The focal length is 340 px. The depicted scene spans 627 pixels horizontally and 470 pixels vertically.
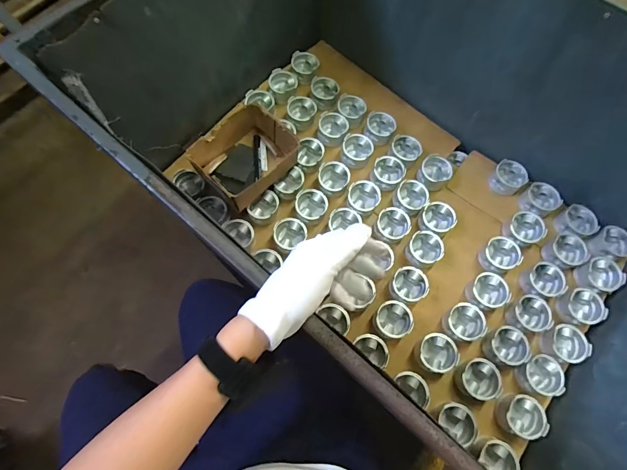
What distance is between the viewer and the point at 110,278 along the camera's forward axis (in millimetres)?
1075

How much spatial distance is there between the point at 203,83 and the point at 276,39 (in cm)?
30.6

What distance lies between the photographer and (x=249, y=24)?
33.74 inches

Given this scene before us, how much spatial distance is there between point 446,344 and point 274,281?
54.8 cm

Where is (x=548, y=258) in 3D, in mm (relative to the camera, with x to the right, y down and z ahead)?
(552, 54, 802)

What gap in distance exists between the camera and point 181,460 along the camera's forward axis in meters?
0.299

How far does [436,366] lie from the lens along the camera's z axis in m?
0.716

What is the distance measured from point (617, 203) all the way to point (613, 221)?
51 millimetres

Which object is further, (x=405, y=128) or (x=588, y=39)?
(x=405, y=128)

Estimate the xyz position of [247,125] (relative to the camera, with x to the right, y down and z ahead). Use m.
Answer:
(-0.161, -0.268, 0.835)

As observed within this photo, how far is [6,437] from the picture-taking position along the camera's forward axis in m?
0.869

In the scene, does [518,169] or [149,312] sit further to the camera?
[149,312]

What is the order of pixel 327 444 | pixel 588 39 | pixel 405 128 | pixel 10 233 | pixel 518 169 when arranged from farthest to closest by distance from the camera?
pixel 10 233
pixel 405 128
pixel 518 169
pixel 588 39
pixel 327 444

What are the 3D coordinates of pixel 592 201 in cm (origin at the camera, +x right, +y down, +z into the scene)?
(66.5, -7.9, 81.4)

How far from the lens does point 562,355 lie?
71.5 centimetres

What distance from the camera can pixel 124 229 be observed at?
1.139m

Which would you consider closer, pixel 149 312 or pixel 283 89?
pixel 283 89

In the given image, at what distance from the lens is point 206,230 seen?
0.413 m

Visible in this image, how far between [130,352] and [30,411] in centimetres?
26.2

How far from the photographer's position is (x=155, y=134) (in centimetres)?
79.3

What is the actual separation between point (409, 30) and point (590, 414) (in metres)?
0.913

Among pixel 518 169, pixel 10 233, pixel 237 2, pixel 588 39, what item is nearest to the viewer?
pixel 588 39

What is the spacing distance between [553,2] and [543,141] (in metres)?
0.306
